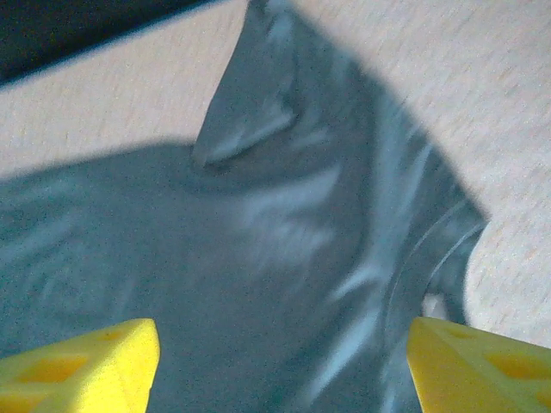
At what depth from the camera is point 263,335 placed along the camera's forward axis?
32.2 cm

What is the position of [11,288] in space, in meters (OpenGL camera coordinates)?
(-0.331, -0.098, -0.416)

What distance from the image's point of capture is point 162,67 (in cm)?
42.2

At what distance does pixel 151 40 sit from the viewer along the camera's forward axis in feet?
1.43

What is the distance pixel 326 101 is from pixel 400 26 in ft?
0.36

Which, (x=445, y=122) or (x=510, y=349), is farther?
(x=445, y=122)

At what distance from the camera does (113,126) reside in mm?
424

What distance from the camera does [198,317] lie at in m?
0.34

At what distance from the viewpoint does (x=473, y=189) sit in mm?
298

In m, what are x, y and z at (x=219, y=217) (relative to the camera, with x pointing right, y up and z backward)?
(-0.061, -0.008, -0.359)

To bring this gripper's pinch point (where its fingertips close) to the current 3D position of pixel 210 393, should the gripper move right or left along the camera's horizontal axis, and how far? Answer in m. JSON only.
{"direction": "left", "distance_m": 0.066}

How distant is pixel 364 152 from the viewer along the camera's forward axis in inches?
13.05

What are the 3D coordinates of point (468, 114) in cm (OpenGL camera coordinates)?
(17.9, 8.9, -31.2)

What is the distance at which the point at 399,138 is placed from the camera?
0.33 meters

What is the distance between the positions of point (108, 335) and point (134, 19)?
489 millimetres

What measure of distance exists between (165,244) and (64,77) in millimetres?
299

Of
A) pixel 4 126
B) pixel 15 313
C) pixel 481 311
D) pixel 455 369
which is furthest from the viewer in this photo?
pixel 4 126

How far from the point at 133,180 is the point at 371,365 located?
12.74 inches

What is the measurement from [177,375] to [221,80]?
1.068 feet

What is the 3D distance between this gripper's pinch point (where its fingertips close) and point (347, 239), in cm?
23.5

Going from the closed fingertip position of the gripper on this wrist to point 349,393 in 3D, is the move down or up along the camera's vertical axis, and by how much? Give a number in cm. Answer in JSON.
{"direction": "down", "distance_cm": 12.6}

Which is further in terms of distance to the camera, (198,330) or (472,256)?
(198,330)

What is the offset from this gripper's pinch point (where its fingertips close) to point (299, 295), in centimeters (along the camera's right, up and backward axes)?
(2.0, -4.7, -22.8)

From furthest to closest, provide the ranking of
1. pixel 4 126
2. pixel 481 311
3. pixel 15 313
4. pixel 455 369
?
pixel 4 126 → pixel 15 313 → pixel 481 311 → pixel 455 369

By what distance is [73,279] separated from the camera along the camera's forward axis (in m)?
0.39

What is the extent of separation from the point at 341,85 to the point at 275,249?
0.18 meters

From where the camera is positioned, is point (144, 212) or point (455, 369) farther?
point (144, 212)
